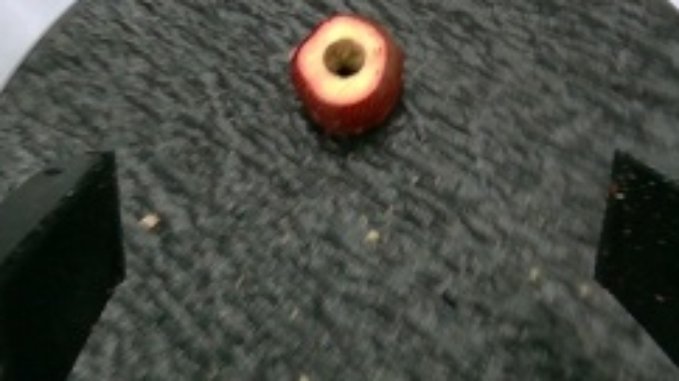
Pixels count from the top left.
What would you say the width of the fruit slice @ (349, 60) is? Reply in plain English. -> Looks like 2.9 cm.
Give me the range from the camera to the round black textured plate. Reply in plain English. -> Approximately 15.1 cm.
